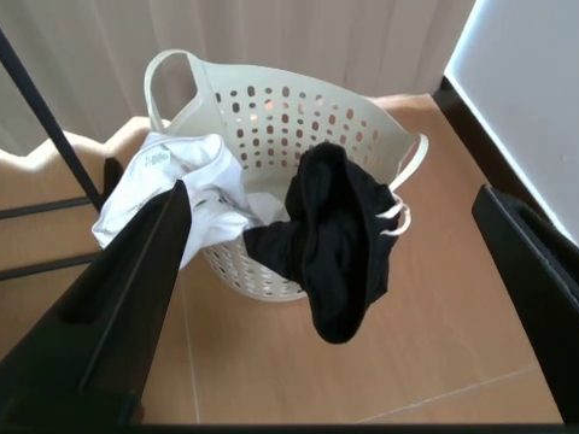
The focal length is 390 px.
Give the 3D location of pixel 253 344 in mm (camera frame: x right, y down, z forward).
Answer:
(-71, 257, 792)

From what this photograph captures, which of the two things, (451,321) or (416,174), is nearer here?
(451,321)

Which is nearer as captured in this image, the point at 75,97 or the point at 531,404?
the point at 531,404

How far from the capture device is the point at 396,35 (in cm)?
102.9

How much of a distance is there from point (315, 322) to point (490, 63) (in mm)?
863

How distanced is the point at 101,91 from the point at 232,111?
1.238 ft

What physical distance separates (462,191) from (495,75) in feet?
1.01

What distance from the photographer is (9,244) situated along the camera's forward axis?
902 millimetres

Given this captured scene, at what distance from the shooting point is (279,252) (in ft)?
1.72

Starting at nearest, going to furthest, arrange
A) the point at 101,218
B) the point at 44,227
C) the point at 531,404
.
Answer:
1. the point at 101,218
2. the point at 531,404
3. the point at 44,227

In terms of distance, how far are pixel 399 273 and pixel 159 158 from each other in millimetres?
586

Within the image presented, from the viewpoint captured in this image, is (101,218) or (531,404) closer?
(101,218)

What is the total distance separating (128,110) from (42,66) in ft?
0.72

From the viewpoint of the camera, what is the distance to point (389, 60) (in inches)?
43.07

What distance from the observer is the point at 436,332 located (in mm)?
821

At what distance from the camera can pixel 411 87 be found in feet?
3.90

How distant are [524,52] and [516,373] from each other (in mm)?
714

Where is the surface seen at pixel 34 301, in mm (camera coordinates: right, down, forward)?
(-530, 177, 828)

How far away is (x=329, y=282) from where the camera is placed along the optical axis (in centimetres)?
51.5

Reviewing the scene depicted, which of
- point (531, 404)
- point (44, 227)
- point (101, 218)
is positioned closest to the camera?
point (101, 218)

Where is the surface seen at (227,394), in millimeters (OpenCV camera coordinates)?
(-115, 333, 734)

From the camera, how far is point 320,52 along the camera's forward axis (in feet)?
3.39

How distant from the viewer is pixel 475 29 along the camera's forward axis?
1017mm
